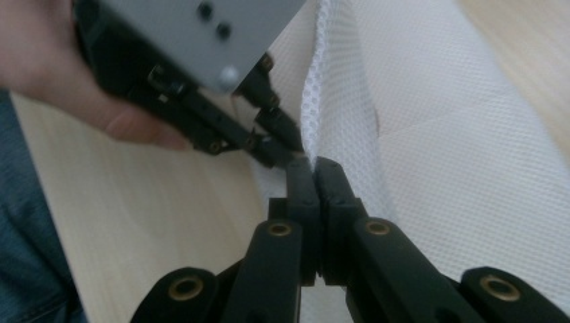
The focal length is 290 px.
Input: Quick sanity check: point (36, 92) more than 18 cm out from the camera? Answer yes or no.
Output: no
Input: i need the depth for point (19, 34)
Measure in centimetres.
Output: 11.1 cm, roughly.
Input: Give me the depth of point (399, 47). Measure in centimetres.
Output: The camera is 24.5 cm from point (399, 47).
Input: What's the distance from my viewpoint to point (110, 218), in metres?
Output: Approximately 0.205 m.
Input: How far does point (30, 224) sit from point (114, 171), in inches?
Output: About 4.8 in apart.
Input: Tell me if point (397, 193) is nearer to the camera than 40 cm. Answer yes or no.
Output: yes
